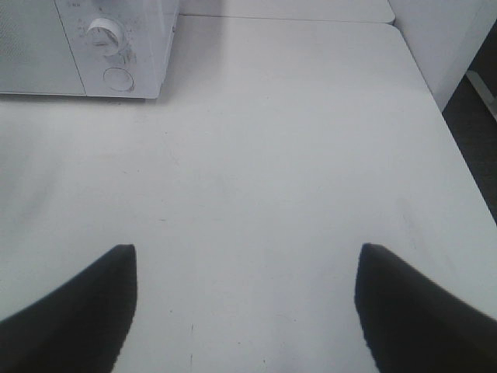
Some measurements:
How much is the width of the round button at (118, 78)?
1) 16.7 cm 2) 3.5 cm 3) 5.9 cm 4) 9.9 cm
2

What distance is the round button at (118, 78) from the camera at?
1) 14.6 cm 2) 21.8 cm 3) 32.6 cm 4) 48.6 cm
4

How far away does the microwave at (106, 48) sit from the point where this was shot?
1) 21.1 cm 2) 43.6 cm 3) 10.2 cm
2

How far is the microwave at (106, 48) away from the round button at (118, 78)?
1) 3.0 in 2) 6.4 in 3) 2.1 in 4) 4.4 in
3

